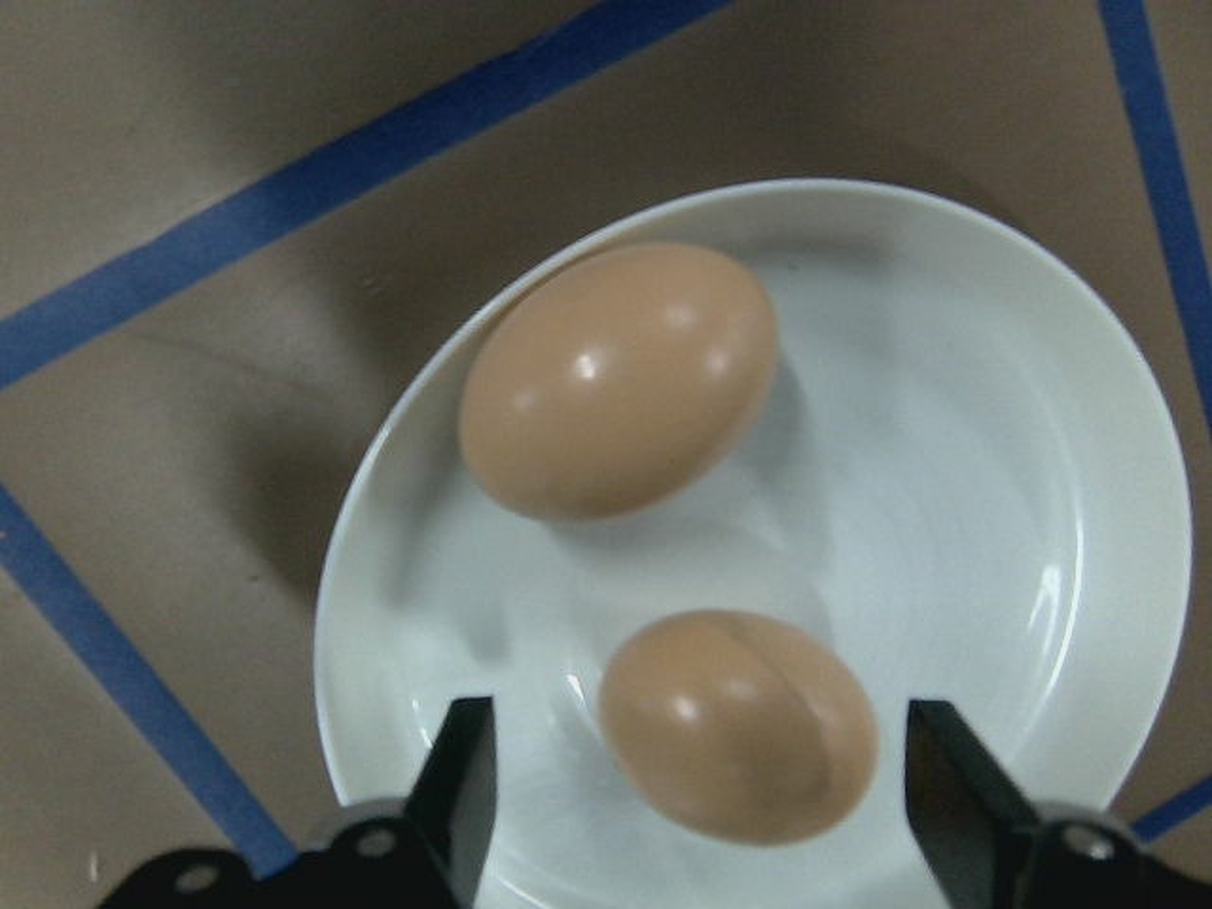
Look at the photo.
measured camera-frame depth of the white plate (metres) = 0.191
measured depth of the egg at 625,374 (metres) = 0.140
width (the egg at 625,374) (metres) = 0.058
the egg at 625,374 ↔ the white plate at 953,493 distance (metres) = 0.091
